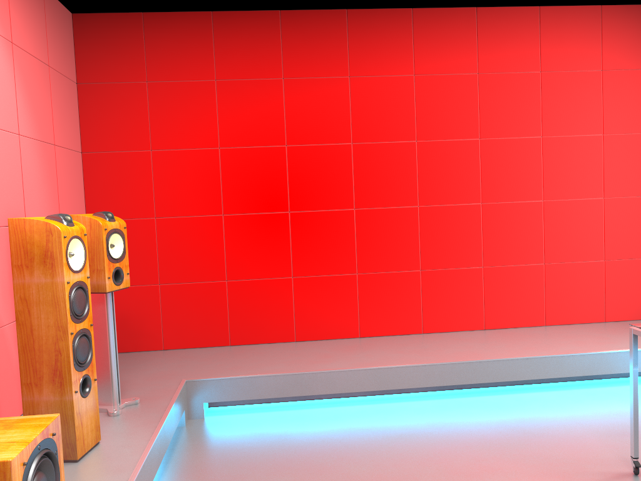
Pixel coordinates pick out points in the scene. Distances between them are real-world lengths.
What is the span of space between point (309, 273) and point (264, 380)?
104 centimetres

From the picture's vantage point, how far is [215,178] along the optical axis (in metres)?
4.15

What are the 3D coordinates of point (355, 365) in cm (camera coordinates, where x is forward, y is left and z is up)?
(358, -23, -81)

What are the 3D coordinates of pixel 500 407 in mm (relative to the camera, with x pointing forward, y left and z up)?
(3421, -1109, -1028)

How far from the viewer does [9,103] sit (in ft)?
9.74

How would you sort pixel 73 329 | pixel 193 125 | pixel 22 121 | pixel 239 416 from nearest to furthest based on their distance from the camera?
pixel 73 329, pixel 22 121, pixel 239 416, pixel 193 125

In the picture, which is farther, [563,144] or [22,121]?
[563,144]

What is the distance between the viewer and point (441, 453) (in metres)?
2.83

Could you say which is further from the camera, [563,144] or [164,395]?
[563,144]

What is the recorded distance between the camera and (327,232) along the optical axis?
13.9 ft

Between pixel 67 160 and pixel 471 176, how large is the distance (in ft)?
9.65

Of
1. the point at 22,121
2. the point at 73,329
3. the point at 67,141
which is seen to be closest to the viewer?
the point at 73,329

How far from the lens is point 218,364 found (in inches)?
147

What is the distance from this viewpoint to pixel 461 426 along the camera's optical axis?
3155 mm

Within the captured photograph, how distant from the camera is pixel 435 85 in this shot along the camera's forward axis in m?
4.25

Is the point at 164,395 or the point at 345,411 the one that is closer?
the point at 164,395

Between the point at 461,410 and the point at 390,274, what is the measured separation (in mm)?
1240

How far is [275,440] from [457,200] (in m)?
2.30

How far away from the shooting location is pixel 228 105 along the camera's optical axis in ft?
13.6

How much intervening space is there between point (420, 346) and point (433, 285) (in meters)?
0.56

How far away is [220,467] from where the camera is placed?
2.79 m

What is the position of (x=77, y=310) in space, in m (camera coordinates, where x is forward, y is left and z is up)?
(2.38, 1.04, -0.30)

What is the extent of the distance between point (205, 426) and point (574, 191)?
10.7 feet
